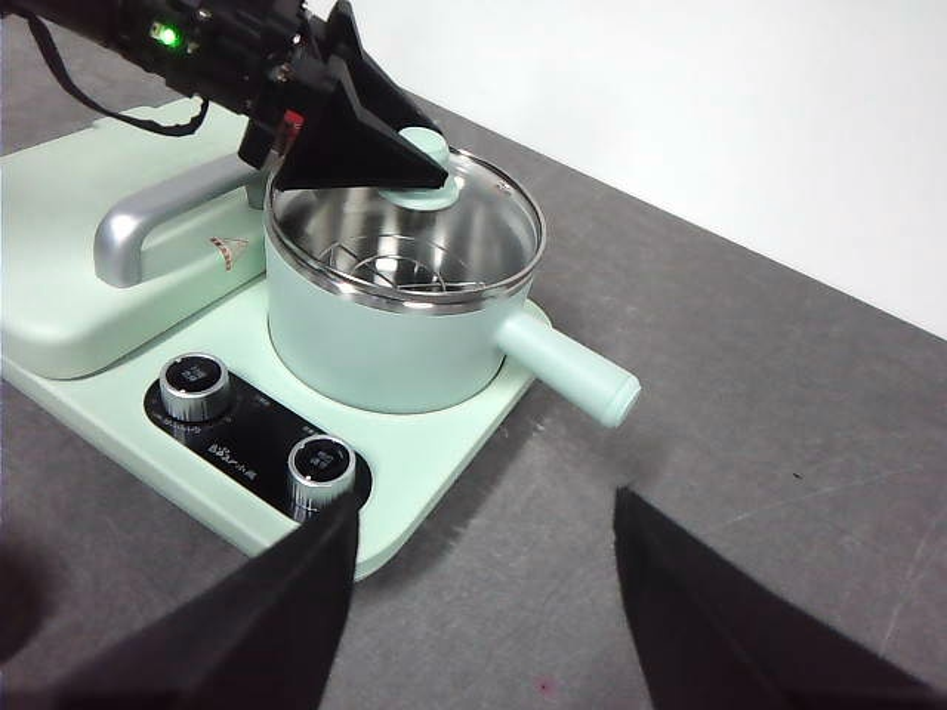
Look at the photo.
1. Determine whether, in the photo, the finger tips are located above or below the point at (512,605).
Above.
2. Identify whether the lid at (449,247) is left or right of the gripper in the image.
Left.
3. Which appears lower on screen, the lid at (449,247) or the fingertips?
The fingertips.
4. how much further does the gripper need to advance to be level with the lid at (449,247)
Around 0.313 m.
